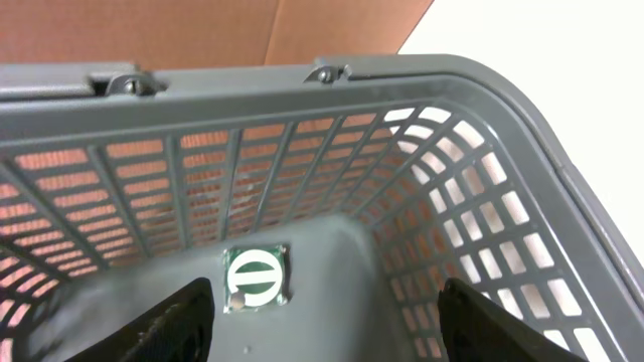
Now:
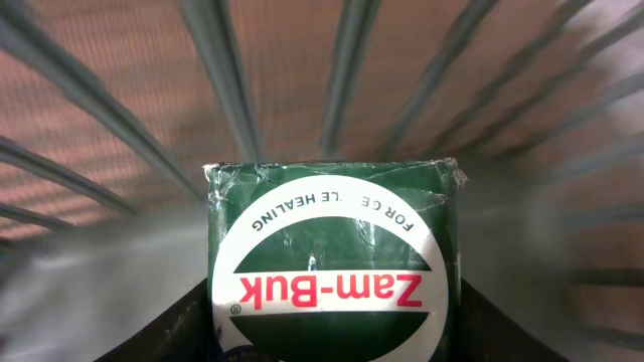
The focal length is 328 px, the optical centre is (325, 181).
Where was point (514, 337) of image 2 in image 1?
on the gripper
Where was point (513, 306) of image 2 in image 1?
[364, 298]
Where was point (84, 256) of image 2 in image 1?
[109, 289]
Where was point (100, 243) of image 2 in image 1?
[120, 280]
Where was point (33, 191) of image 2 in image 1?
[117, 244]
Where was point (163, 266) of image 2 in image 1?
[161, 291]
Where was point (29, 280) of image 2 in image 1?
[74, 306]
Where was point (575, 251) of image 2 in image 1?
[390, 264]
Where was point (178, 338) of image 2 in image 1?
on the gripper
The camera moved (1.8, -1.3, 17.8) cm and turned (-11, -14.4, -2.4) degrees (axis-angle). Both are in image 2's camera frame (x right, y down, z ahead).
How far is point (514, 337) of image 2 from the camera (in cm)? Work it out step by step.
Same point in image 1: it moves with the camera, so can't triangulate
Estimated depth ≈ 6.4 cm
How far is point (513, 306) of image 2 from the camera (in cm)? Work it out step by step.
Same point in image 1: (364, 298)
Lens distortion: small
Corrected for the turn = (364, 298) rotated by (11, 14.4, 2.4) degrees = (444, 239)
Parallax in x = 444 − 513 = -69 px
Pixels from centre = 444 − 325 = 119 px
Depth = (focal length × move right − pixels from centre × move ahead) ÷ parallax = (328 × 1.8 − 119 × 17.8) ÷ (-69) = (590.4 − 2118.2) ÷ (-69) = -1527.8 ÷ (-69) = 22.1 cm
